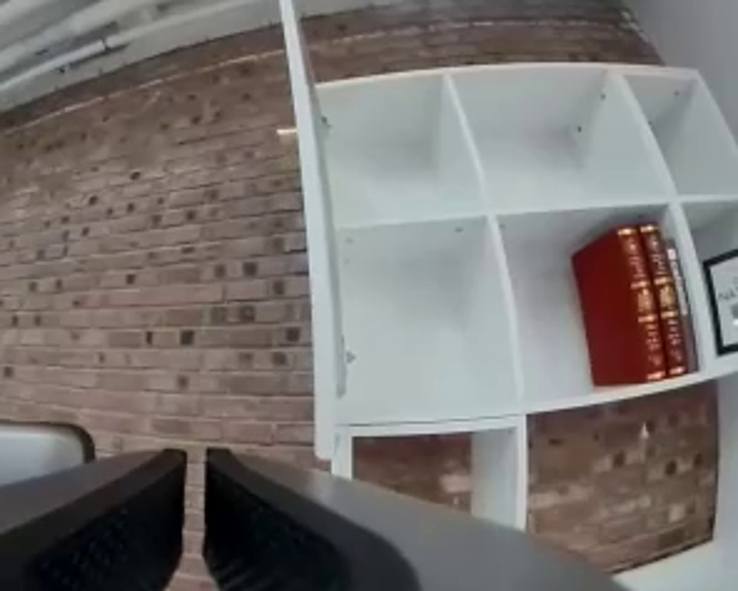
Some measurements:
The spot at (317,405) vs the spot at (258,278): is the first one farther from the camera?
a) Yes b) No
b
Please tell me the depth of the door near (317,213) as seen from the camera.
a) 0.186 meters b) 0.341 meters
b
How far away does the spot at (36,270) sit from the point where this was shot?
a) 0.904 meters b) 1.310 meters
a
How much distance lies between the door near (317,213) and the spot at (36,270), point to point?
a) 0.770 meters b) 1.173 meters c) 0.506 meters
b
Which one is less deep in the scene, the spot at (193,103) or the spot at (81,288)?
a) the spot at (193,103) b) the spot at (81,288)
b
